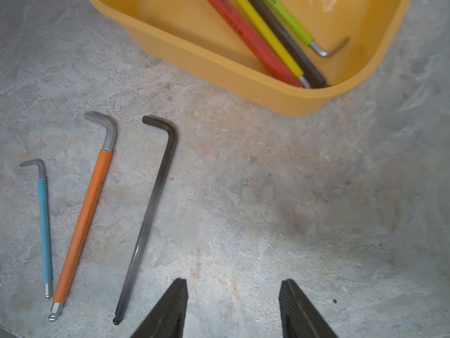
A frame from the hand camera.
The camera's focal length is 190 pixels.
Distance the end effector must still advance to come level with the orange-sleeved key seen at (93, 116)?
16 centimeters.
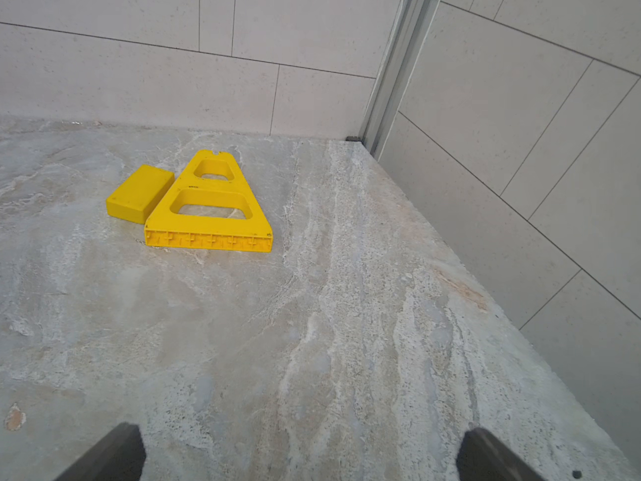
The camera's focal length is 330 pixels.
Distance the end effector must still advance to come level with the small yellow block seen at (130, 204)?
19 centimeters.
